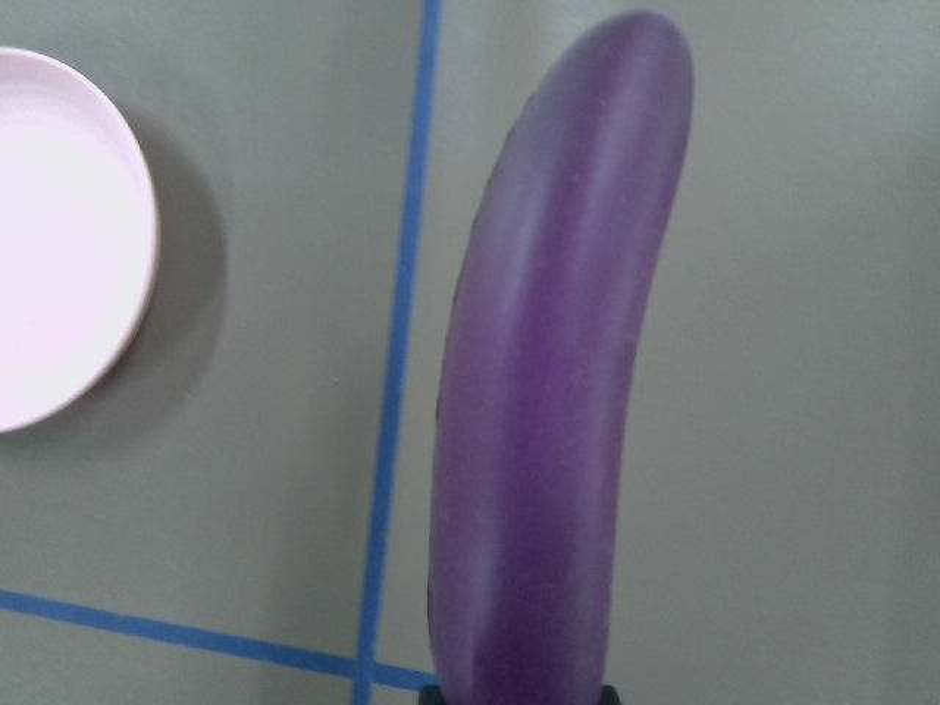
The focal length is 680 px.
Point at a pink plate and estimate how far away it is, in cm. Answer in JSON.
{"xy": [77, 190], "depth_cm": 37.7}
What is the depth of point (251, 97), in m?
0.369
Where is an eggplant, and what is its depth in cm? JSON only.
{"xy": [566, 235], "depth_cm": 10.0}
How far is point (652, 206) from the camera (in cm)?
10.7
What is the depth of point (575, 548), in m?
0.103
